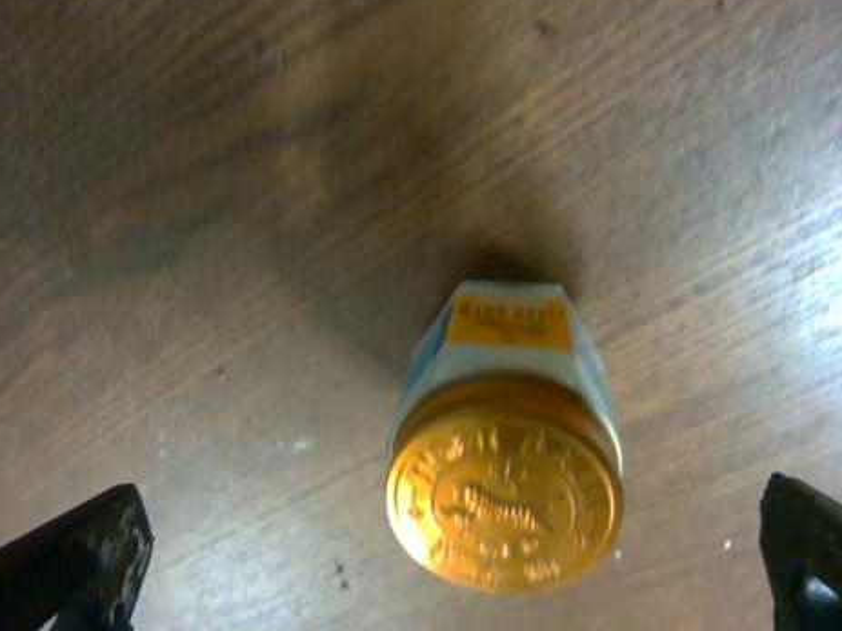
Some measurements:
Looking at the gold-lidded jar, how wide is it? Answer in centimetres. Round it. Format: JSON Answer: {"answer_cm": 4}
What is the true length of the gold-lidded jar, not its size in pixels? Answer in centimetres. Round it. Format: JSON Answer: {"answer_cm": 6}
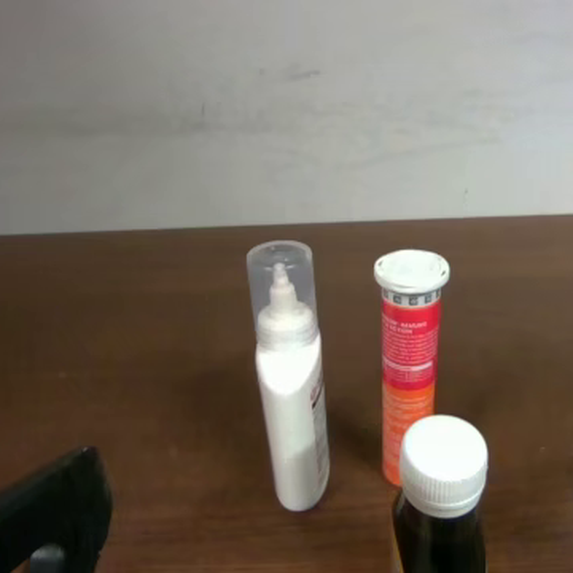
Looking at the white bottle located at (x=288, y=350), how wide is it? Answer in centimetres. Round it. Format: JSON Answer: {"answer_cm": 3}
